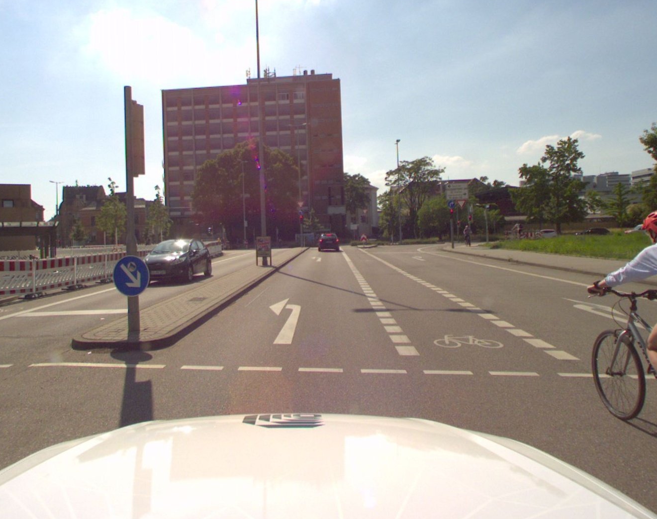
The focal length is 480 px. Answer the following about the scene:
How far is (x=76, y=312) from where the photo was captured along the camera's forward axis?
9.64 meters

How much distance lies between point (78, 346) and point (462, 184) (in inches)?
1447

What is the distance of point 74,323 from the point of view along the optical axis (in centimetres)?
850

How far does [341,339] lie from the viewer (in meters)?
7.04

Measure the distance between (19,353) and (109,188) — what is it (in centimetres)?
2878

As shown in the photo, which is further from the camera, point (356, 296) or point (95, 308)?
point (356, 296)

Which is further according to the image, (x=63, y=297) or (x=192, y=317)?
(x=63, y=297)

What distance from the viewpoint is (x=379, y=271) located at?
19365mm

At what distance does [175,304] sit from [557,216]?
2772 inches

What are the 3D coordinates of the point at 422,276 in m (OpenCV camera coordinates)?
(3.15, 0.54, 17.33)

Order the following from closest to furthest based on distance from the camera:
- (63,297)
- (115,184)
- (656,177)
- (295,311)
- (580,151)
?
1. (295,311)
2. (63,297)
3. (115,184)
4. (580,151)
5. (656,177)

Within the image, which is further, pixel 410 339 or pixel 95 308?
pixel 95 308

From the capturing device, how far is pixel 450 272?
1891 centimetres

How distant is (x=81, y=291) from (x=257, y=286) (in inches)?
220

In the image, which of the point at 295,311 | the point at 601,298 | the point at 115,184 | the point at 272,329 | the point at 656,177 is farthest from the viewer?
the point at 656,177

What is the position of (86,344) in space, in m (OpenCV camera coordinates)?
(-3.31, 1.14, 6.30)

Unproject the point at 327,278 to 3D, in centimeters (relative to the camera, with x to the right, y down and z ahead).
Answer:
(-12, 61, 1657)

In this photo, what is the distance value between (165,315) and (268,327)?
1.87m

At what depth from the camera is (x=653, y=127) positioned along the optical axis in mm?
39730

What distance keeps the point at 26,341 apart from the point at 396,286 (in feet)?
30.7

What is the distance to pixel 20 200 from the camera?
44950mm

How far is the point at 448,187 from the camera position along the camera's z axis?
39792 millimetres

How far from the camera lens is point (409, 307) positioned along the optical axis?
9.89m
